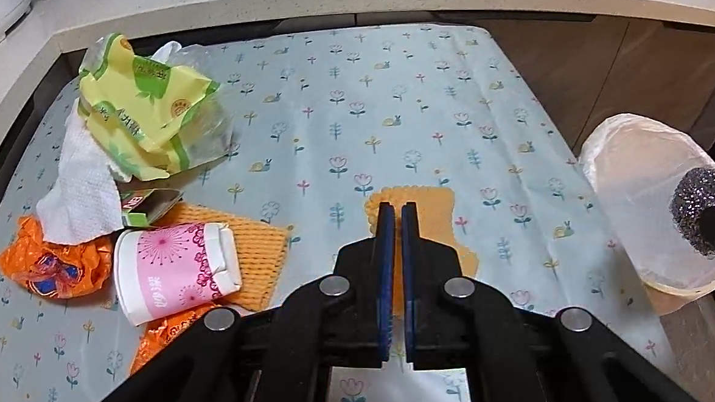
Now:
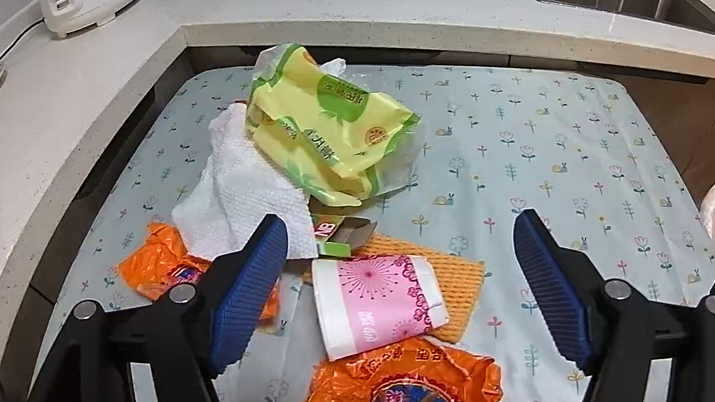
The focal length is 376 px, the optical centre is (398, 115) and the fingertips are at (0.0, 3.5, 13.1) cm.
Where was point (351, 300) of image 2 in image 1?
[143, 266]
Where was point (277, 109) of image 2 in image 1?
[97, 95]
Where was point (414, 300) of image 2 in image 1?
[199, 265]
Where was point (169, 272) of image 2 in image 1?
[36, 261]
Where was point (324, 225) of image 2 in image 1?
[134, 199]
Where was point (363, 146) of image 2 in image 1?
[169, 119]
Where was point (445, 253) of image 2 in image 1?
[251, 219]
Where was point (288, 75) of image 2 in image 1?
[111, 63]
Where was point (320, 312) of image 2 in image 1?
[119, 280]
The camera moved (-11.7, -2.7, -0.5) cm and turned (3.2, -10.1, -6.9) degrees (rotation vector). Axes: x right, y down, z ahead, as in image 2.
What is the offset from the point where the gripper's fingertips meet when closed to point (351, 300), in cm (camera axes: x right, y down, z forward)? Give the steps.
Match in image 1: (143, 266)
Lens distortion: too large to triangulate
Estimated depth ≈ 22.4 cm
Right of the camera ≈ -3.0 cm
Down from the camera ≈ 12.1 cm
Offset = (right, down, depth) - fingertips = (-3.0, 12.1, 22.4) - (0.0, 3.5, 13.1) = (-3.0, 8.6, 9.3) cm
Would closing now pinch that exact spot? no
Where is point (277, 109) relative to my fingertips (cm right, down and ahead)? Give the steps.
Match in image 1: (97, 95)
Lens distortion: too large to triangulate
Estimated depth ≈ 30.7 cm
Right of the camera ≈ -10.2 cm
Down from the camera ≈ -0.5 cm
Offset = (right, down, depth) - fingertips = (-10.2, -0.5, 30.7) - (0.0, 3.5, 13.1) = (-10.2, -4.0, 17.6) cm
Would closing now pinch that exact spot? no
